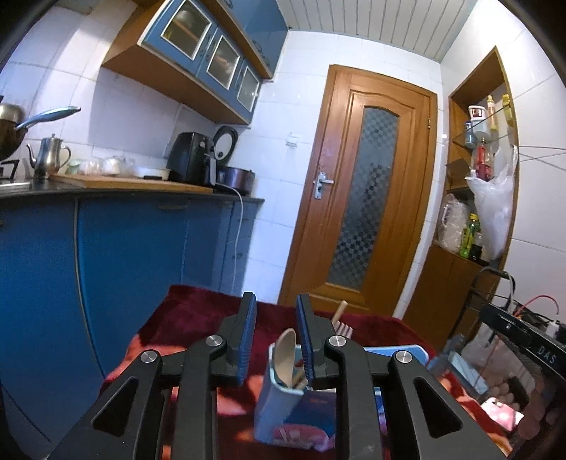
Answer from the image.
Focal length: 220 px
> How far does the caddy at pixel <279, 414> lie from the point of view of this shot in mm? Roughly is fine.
146
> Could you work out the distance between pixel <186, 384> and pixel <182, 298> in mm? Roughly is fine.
400
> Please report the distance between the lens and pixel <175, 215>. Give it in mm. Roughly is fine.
714
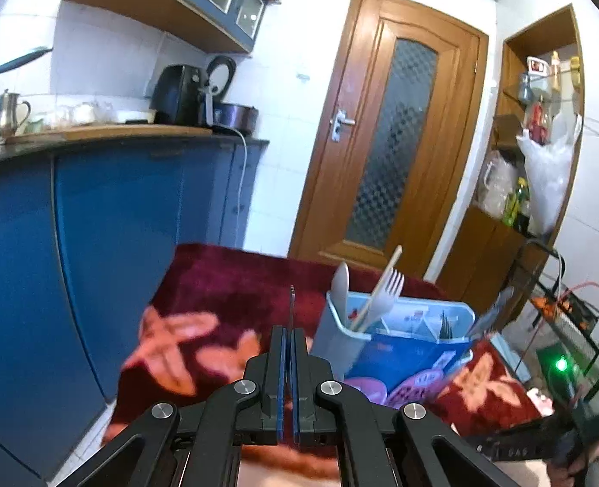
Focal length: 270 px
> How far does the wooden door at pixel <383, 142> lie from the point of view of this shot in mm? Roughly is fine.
1345
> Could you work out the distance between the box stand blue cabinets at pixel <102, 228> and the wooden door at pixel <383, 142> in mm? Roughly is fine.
1350
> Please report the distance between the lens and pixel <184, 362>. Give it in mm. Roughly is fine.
247
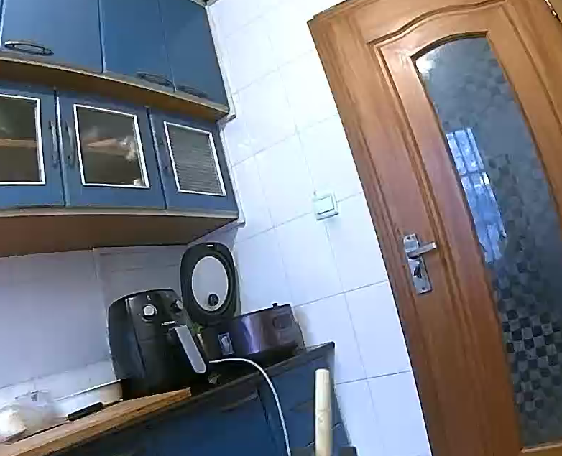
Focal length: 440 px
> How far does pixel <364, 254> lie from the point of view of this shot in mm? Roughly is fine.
1408
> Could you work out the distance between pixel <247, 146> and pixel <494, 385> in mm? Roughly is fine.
1210
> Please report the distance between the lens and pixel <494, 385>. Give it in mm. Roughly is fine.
1130
